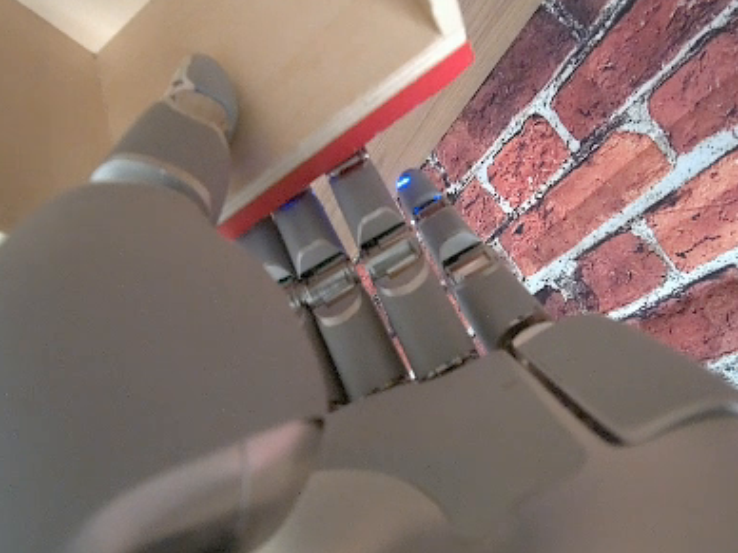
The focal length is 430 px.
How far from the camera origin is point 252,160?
4.84 inches

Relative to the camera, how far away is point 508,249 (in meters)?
0.514

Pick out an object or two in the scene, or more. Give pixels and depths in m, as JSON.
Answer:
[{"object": "drawer", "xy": [158, 44], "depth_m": 0.151}]

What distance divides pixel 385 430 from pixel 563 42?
1.462 ft

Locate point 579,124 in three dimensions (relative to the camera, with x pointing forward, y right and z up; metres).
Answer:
(0.416, 0.206, 0.136)

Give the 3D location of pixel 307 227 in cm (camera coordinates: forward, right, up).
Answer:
(13.2, -1.9, 1.4)

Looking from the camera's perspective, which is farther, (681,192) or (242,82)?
(681,192)

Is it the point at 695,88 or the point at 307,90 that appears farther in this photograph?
the point at 695,88

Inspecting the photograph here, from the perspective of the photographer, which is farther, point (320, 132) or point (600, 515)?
point (320, 132)

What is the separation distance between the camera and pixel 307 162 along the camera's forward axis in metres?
0.124

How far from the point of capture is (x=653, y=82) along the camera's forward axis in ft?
1.183

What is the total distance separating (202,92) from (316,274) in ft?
0.177

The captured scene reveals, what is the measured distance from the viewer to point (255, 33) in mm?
132

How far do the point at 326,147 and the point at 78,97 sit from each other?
0.306 feet

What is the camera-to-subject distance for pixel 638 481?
5.1 cm

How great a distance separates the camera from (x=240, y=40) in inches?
5.28

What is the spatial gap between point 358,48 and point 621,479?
4.18 inches

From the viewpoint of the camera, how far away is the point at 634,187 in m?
0.395
